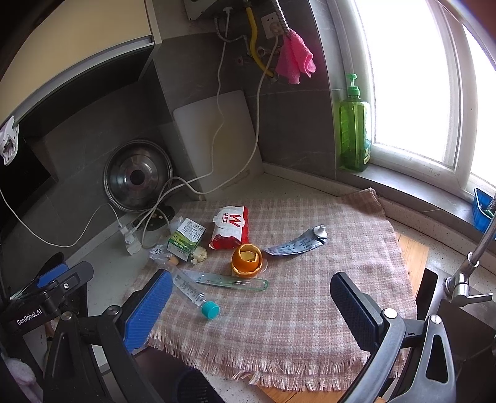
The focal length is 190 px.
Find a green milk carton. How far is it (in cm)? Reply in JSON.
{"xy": [186, 238], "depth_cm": 46.4}
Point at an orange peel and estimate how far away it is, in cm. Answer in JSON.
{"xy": [246, 255], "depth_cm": 40.0}
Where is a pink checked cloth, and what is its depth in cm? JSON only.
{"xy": [325, 278], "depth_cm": 33.6}
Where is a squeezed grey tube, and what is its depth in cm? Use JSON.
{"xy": [297, 243], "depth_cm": 44.0}
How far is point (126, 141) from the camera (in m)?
0.617
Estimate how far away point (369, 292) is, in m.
0.284
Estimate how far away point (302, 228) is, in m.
0.480
